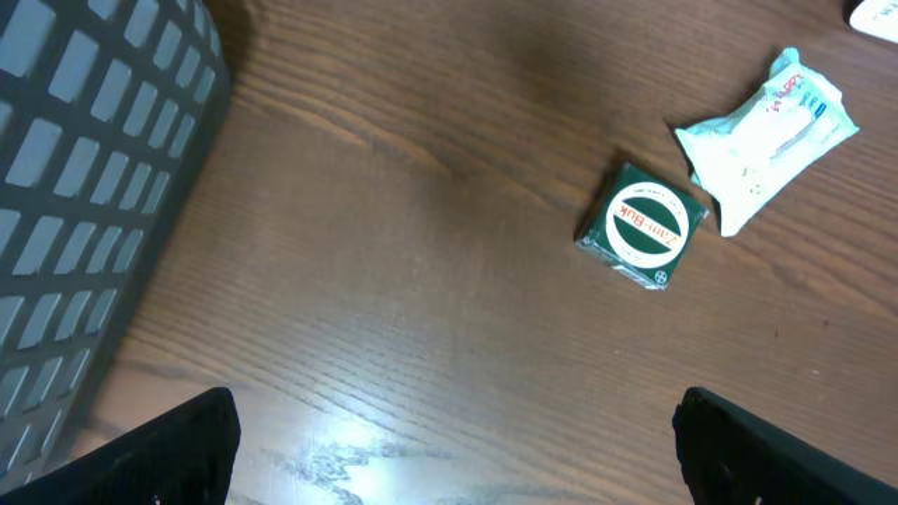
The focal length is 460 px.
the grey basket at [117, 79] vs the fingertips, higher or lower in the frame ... Higher.
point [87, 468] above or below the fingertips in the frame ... Below.
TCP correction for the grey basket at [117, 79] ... 14.4 cm to the left, 5.4 cm up.
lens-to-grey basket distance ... 19.4 cm.
